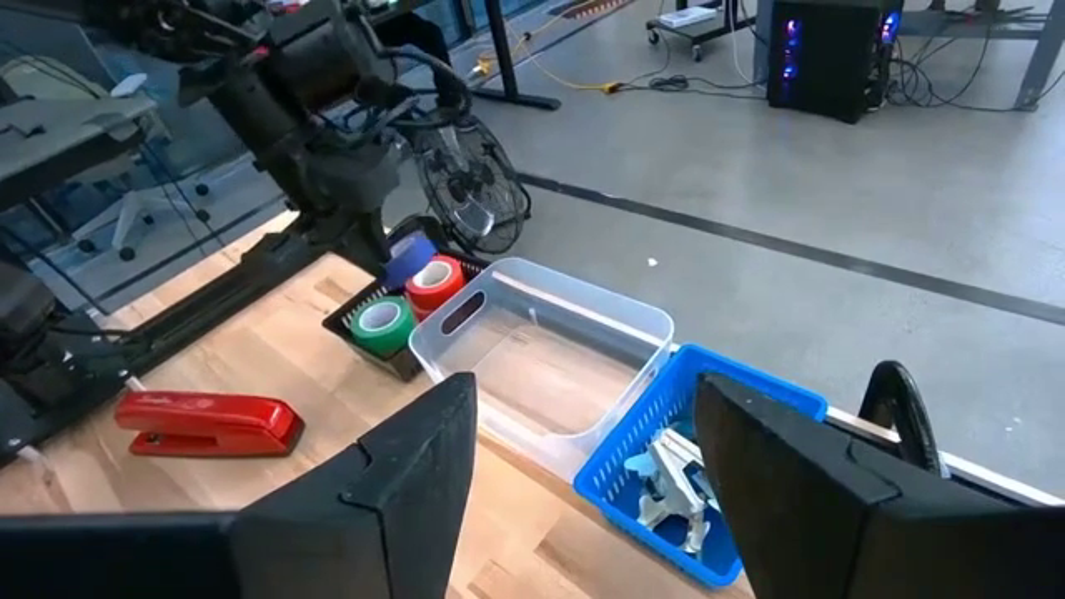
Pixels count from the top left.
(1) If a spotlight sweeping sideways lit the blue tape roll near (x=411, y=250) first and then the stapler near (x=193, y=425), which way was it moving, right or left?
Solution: Left.
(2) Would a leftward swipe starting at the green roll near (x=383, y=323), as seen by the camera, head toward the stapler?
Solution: Yes.
